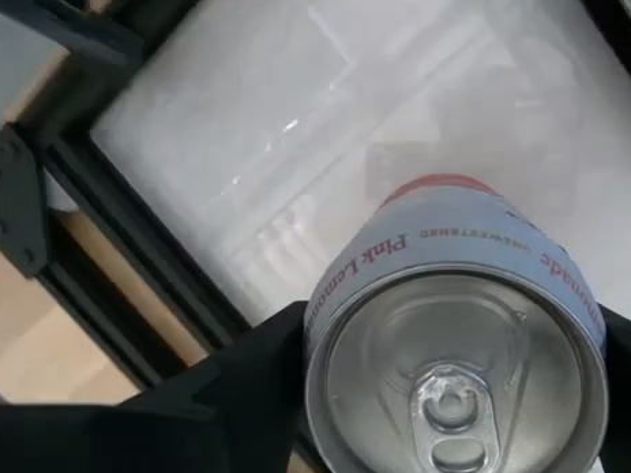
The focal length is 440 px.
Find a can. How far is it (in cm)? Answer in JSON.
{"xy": [457, 331], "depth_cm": 8.7}
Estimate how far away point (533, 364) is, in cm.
8.6
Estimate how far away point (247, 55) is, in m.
0.202
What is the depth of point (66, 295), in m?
0.239
